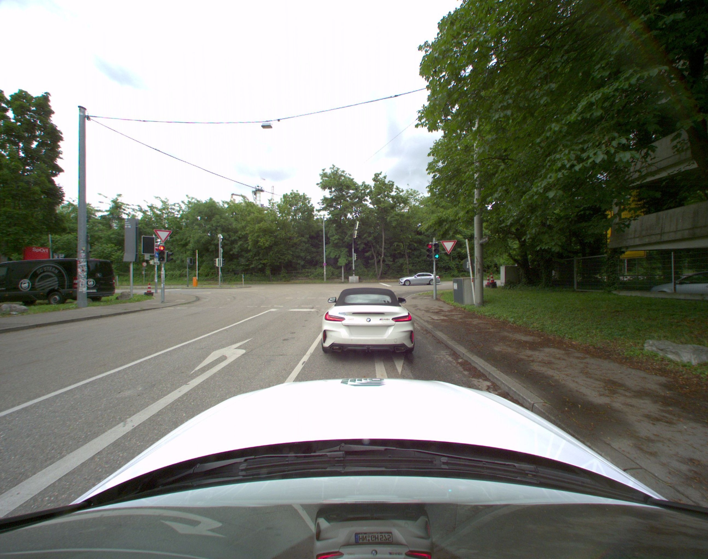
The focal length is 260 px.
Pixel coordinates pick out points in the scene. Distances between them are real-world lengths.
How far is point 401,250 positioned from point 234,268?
26.3m

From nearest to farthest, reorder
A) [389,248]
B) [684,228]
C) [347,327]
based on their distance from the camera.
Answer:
[347,327]
[684,228]
[389,248]

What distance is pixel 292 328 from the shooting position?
26.3 feet

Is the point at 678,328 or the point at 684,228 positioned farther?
the point at 684,228

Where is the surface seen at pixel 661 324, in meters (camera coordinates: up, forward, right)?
(-0.99, 5.70, 6.51)

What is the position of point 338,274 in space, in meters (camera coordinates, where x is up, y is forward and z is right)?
(0.49, 41.11, -3.26)

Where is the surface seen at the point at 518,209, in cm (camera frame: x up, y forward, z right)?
(165, 652, 393)

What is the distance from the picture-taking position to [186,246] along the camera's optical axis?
38902 millimetres

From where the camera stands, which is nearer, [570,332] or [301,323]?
[570,332]

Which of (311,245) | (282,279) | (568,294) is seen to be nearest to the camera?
(568,294)

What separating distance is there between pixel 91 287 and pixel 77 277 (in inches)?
27.9

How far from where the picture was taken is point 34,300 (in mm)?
13244

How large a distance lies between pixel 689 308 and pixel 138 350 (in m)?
13.6

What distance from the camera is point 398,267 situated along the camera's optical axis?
137 feet

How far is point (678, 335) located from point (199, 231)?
44545mm

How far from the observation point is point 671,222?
33.1 feet

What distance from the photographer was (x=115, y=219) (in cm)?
4542

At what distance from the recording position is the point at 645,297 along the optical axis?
1009 centimetres

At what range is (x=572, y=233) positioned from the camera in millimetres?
19065

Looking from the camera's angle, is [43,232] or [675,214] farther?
[43,232]

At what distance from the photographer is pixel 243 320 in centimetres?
925

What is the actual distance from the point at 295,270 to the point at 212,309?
1206 inches

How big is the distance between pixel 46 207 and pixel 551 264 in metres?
33.9
